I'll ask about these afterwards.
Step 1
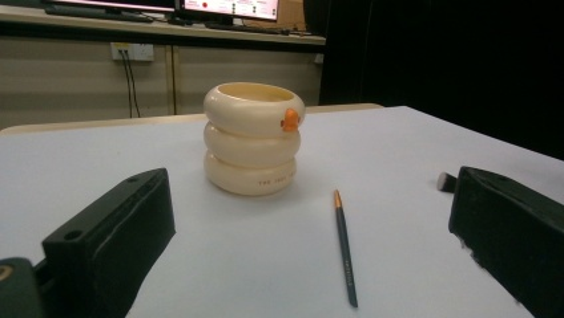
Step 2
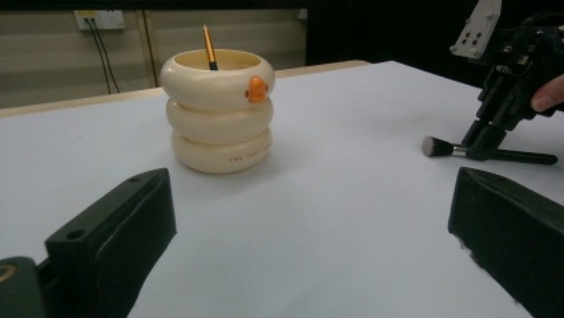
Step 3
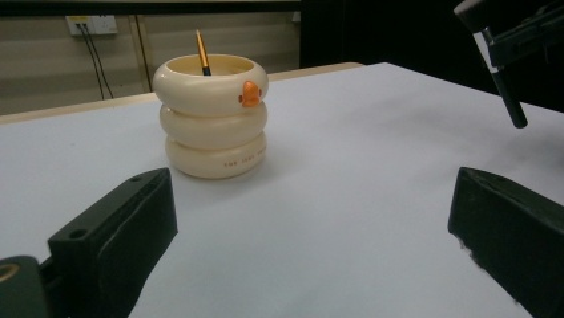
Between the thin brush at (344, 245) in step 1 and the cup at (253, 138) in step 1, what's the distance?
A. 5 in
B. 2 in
A.

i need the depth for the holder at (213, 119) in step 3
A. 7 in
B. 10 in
B.

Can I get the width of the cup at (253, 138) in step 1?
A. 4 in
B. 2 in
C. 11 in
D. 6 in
A.

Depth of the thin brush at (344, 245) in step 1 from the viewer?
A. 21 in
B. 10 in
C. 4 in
B.

